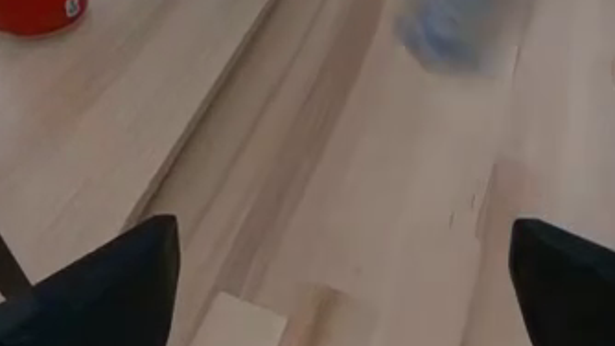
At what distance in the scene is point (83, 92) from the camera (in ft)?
1.142

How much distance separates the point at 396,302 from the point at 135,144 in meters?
0.173

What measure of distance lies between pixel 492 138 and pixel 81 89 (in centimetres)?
27.6

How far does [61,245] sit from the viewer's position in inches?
11.54

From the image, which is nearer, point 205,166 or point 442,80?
point 205,166

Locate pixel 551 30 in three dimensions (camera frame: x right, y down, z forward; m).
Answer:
(0.208, -0.122, 0.502)

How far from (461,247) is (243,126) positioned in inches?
6.39

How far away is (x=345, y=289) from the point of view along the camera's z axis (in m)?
0.345

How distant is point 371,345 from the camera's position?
329mm

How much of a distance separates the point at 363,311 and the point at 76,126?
0.633 ft

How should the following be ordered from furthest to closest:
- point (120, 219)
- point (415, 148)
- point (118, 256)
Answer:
point (415, 148), point (120, 219), point (118, 256)

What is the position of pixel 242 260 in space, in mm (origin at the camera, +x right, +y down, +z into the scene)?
(-38, 50, 349)

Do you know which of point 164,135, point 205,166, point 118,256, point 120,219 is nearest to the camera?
point 118,256

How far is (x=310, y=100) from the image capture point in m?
0.425

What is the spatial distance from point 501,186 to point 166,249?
0.341 meters

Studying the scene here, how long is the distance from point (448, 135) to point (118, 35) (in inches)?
9.16

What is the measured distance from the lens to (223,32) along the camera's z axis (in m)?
0.391

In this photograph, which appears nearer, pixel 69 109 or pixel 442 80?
pixel 69 109

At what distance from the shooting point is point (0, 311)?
0.068 m

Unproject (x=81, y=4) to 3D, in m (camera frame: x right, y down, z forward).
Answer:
(-0.142, -0.106, 0.370)

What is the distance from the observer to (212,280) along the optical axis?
0.339m

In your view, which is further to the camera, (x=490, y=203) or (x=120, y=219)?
(x=490, y=203)

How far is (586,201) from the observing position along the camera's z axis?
1.315 ft
